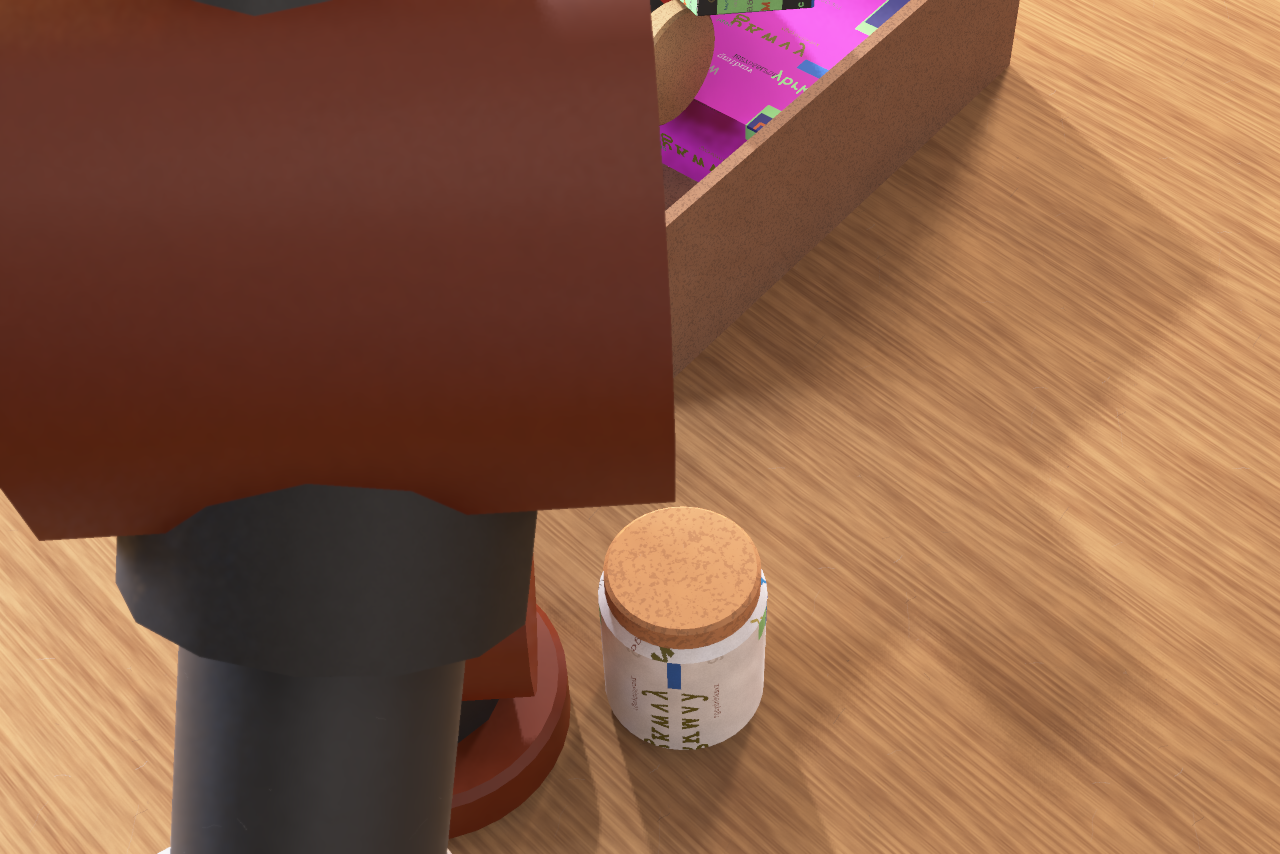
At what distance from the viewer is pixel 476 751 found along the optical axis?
0.847 meters

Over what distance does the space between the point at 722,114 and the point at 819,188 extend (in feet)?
0.238

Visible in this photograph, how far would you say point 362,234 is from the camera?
29.4 centimetres

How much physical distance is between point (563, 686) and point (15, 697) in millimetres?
278

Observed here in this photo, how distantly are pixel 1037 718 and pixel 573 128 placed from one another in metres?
0.656

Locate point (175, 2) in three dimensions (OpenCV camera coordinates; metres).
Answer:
(-0.078, -0.072, 0.310)

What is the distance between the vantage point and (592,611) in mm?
938

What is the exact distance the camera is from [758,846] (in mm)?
850

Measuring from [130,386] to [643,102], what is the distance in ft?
0.313

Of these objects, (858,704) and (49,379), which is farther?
(858,704)

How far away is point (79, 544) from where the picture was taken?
97.5 centimetres

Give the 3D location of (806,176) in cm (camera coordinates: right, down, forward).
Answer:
(9.5, -14.3, 104.7)

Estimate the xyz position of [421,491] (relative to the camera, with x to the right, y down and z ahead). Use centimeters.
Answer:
(-3.8, 1.1, 32.3)

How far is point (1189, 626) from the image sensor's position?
0.921 meters

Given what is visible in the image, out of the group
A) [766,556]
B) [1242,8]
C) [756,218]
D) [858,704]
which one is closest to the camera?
[858,704]

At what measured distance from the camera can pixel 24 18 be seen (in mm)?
309

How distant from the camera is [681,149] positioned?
1128 millimetres

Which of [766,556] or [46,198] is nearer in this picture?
[46,198]

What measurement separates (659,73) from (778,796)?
0.415 metres

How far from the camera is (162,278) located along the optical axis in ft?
0.966

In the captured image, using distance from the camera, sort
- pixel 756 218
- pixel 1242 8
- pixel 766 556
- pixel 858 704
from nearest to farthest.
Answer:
pixel 858 704
pixel 766 556
pixel 756 218
pixel 1242 8

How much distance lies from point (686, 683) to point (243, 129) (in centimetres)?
56.7

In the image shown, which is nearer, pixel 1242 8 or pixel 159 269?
pixel 159 269
